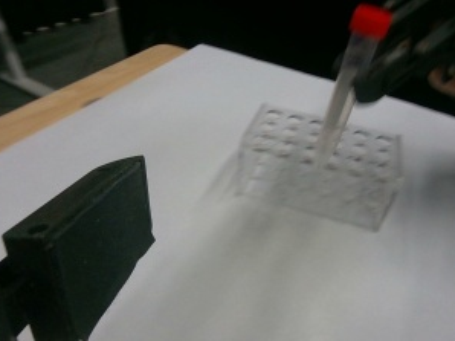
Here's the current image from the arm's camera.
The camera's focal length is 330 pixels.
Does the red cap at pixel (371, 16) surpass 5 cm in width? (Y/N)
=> N
